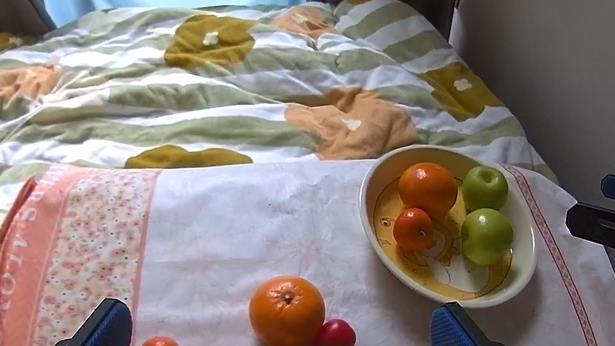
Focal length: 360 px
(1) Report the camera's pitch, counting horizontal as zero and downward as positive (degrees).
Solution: 46
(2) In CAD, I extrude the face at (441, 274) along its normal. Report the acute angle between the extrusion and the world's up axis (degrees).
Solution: 2
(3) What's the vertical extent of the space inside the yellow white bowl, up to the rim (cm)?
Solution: 3
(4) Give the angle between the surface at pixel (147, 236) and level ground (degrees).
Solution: 0
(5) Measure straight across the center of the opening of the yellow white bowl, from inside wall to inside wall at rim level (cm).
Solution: 19
